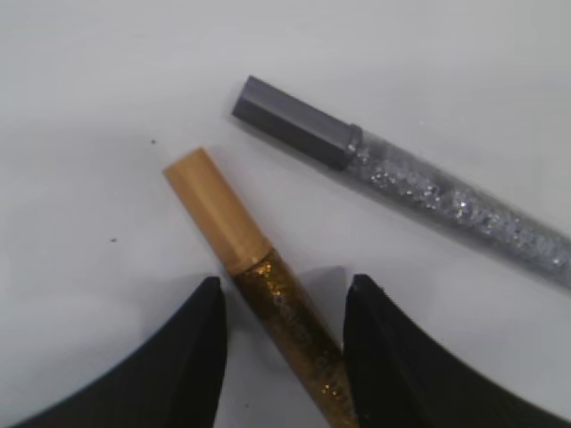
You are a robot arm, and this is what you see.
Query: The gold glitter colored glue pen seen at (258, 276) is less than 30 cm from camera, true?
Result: Yes.
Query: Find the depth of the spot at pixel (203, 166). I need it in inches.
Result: 4.3 in.
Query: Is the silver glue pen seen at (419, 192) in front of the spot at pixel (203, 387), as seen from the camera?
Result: No.
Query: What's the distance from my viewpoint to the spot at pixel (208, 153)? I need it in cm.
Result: 12.0 cm.
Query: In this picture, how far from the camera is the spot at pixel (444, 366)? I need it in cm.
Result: 7.6 cm.
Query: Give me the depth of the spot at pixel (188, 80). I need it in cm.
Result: 11.8 cm.
